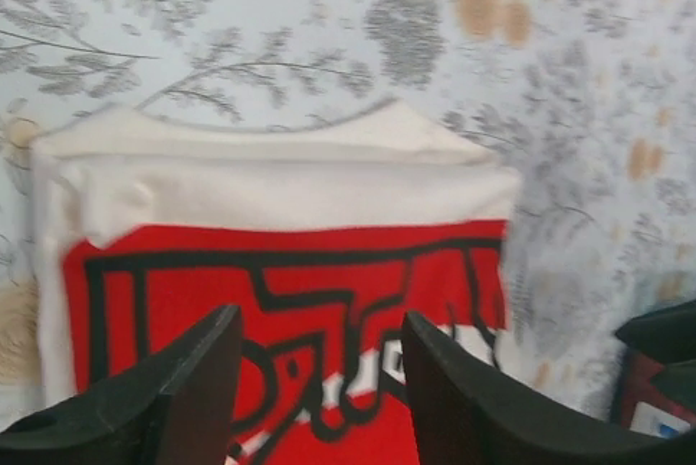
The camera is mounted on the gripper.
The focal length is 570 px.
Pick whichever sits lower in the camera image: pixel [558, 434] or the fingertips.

pixel [558, 434]

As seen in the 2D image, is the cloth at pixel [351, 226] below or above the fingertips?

above

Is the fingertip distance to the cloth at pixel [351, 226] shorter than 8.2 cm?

no

